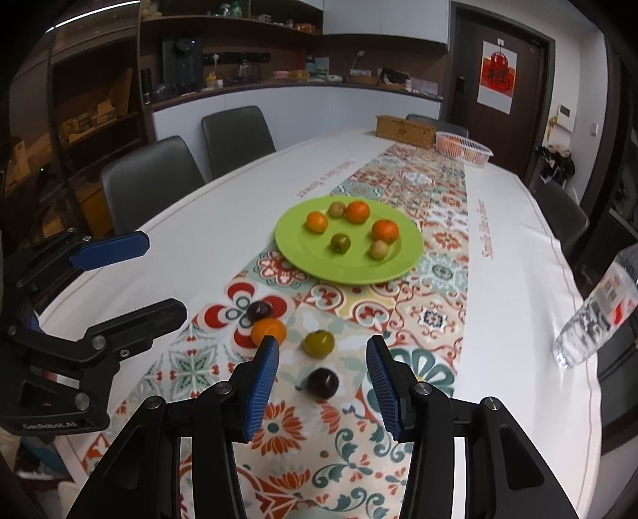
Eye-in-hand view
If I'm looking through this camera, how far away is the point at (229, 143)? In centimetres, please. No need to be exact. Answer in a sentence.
In this image, the depth of the point at (229, 143) is roughly 95 centimetres.
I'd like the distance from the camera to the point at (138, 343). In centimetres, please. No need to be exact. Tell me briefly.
The depth at the point at (138, 343) is 8 centimetres.
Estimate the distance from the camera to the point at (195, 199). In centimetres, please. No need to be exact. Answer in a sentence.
Along the camera's viewing axis, the point at (195, 199) is 48 centimetres out.
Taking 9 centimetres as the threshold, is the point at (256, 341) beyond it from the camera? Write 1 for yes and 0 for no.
1
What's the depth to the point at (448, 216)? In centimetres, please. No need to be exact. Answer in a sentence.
The point at (448, 216) appears at a camera distance of 45 centimetres.
